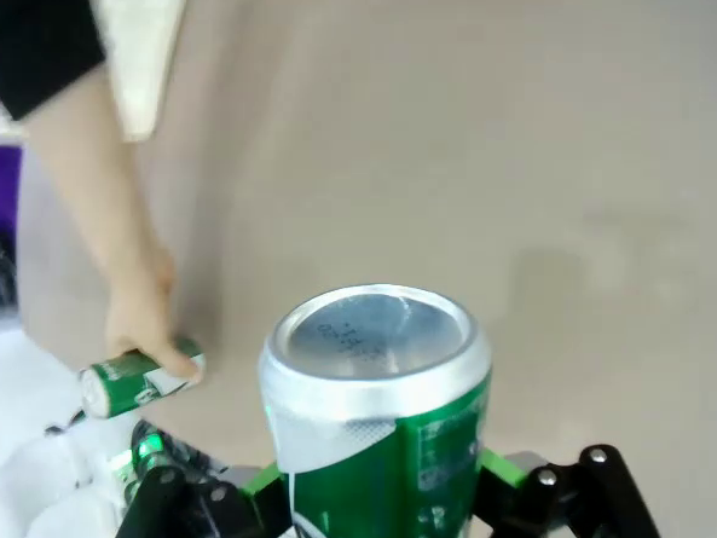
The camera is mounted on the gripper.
As seen in the photo, which lies farther from the camera: the spot at <596, 48> or the spot at <93, 414>? -> the spot at <93, 414>
Is distance camera to the spot at <142, 289> smaller than 70 centimeters? -> yes
Tell me how far into the scene the spot at <165, 79> sits, measured from the camera. (in centimeters) -> around 42.7 centimeters
Let me know the depth of the spot at <506, 110>. (in centimeters) -> around 30.0 centimeters
The spot at <322, 445>: less than 20 centimeters from camera? -> yes
